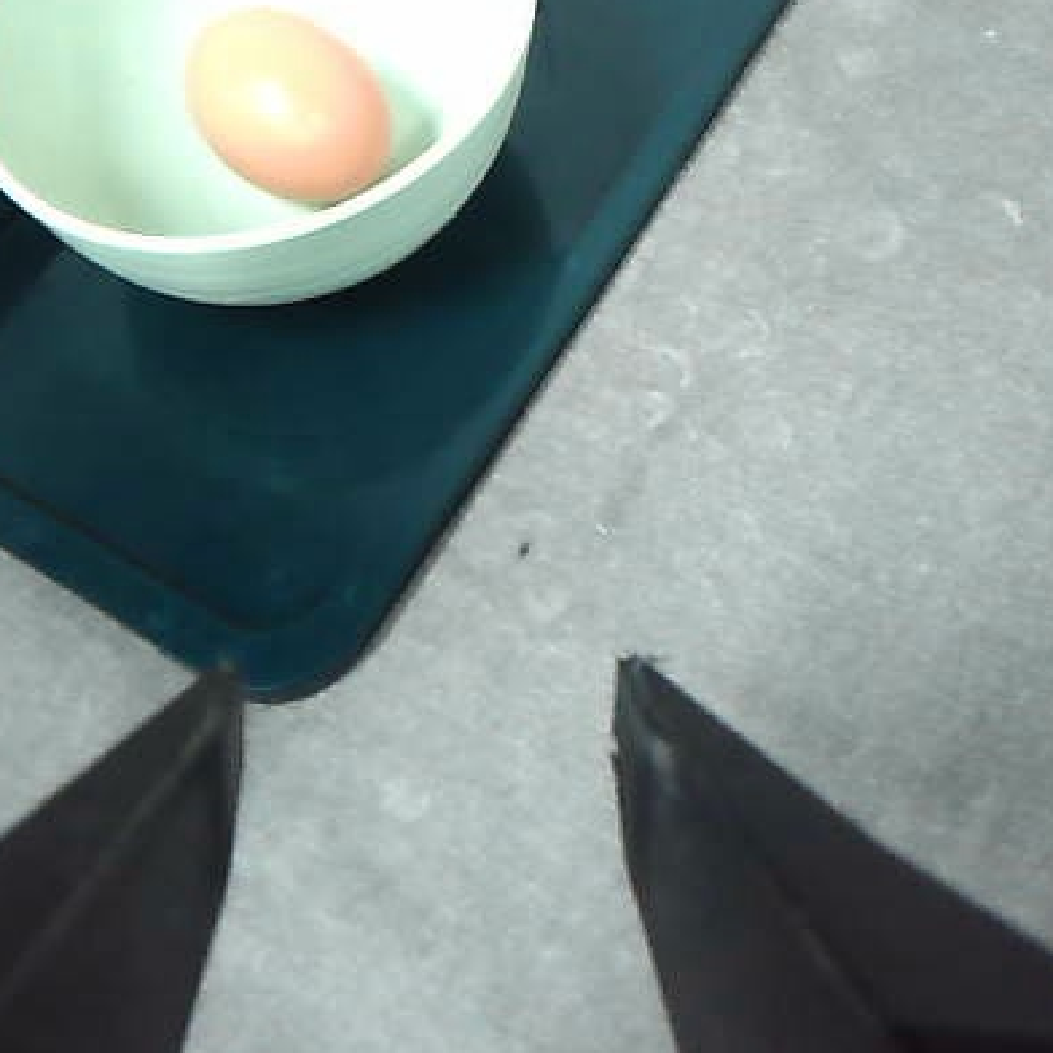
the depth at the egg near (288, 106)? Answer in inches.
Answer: 11.3 inches
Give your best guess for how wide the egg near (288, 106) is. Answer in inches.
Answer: 2.1 inches
